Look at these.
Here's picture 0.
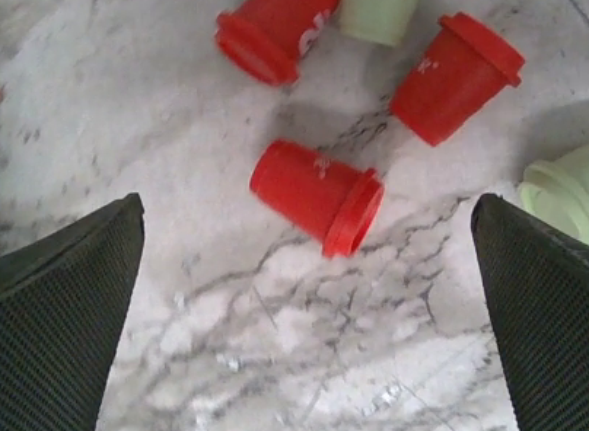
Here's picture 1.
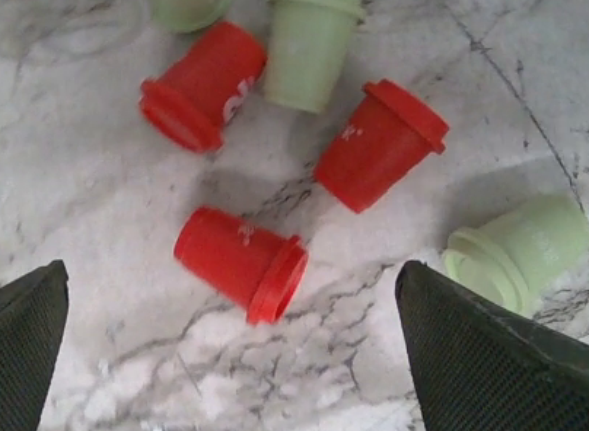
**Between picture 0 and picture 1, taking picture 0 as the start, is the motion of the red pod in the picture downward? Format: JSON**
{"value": "yes"}

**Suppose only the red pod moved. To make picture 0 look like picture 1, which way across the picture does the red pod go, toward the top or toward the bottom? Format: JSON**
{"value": "toward the bottom"}

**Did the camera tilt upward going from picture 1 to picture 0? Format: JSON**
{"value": "no"}

